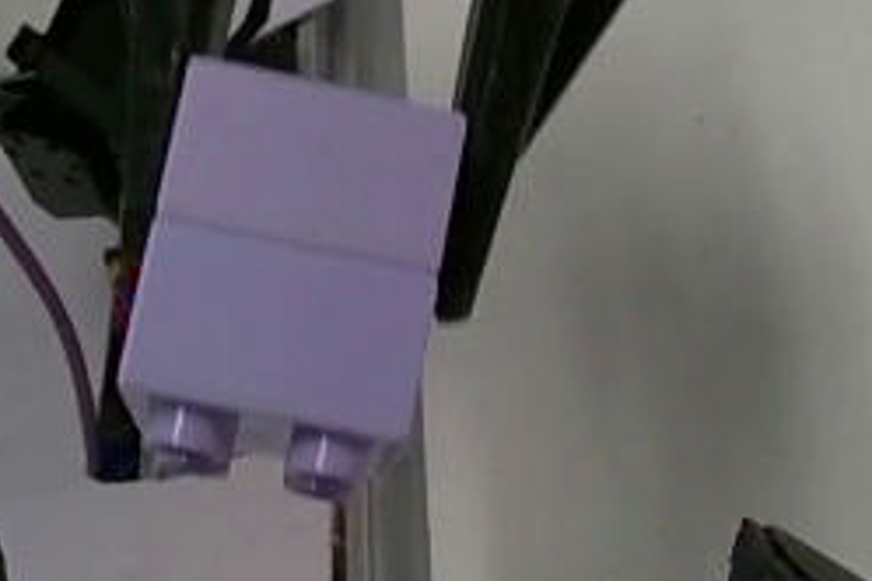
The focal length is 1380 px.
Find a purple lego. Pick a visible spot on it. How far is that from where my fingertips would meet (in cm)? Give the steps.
Where the fingertips would meet: at (366, 551), depth ≈ 14.9 cm
Purple lego: at (278, 327), depth ≈ 14.9 cm
Forward = object depth − fingertip depth = 14.9 − 14.9 = 0.0 cm
Right of the fingertips ≈ -1.0 cm
Down from the fingertips ≈ -2.4 cm
Total distance = √(forward² + right² + down²) = √(0.0² + (-1.0)² + (-2.4)²) = 2.6 cm
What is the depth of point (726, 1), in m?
0.517
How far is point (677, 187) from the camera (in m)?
0.490
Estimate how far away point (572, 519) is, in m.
0.451
